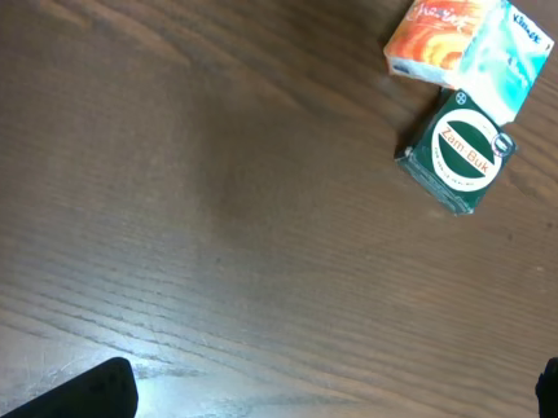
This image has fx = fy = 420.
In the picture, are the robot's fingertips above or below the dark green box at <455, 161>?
The robot's fingertips appear below the dark green box at <455, 161> in the picture.
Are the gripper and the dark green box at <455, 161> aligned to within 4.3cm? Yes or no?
no
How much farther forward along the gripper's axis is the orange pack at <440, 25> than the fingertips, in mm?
The orange pack at <440, 25> is 223mm ahead.
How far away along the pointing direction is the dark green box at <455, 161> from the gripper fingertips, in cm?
Looks like 20.7cm.
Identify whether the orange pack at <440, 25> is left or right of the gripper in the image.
The answer is right.
